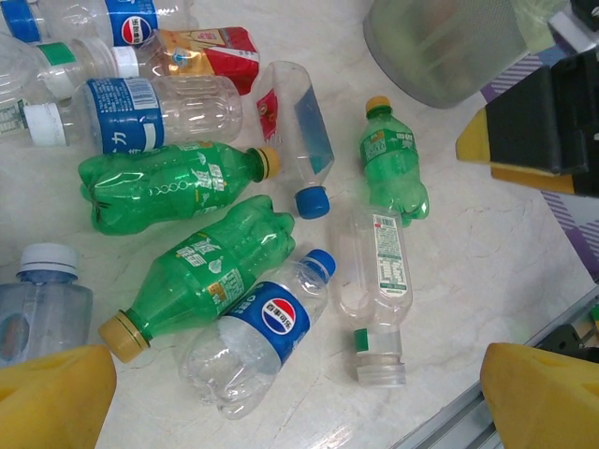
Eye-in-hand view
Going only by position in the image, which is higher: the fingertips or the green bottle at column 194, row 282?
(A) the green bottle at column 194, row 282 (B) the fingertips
A
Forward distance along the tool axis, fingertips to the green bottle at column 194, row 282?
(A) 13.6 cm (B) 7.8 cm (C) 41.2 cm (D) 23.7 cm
A
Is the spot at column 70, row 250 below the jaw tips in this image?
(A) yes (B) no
B
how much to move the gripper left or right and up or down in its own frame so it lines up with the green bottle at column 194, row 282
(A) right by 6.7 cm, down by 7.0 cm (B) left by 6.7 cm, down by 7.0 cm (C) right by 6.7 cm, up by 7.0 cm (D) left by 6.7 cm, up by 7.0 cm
B
